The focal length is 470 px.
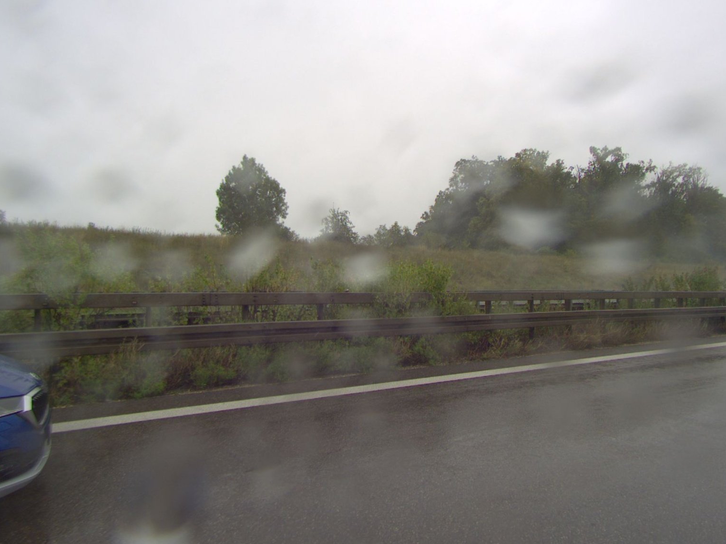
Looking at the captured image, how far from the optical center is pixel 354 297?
7.97 meters

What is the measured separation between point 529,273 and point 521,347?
1764 inches

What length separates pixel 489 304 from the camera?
400 inches

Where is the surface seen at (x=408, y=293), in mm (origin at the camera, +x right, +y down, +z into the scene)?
(812, 368, 8537)

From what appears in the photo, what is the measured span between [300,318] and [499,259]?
48.3 m

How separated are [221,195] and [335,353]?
162 ft

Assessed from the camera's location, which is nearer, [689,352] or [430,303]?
[430,303]

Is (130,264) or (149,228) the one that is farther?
(149,228)

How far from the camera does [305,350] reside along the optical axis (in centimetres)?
699

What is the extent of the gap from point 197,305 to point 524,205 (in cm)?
7458

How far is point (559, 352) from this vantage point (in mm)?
9391

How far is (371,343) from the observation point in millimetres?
7638

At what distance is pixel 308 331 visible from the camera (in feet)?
23.9

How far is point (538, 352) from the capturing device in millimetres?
9331

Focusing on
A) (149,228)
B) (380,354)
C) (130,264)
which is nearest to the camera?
(380,354)

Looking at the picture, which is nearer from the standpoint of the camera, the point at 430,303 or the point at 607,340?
the point at 430,303

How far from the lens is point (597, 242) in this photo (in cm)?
8232

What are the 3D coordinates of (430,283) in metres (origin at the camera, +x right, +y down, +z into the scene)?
(1.26, 0.22, 8.93)

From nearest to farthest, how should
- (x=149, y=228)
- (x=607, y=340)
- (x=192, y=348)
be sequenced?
(x=192, y=348), (x=607, y=340), (x=149, y=228)

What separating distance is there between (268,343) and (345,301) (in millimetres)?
1672

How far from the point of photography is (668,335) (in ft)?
41.8

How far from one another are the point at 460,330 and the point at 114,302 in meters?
5.99

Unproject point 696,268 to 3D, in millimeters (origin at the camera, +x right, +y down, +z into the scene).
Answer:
(10647, -108, 15642)
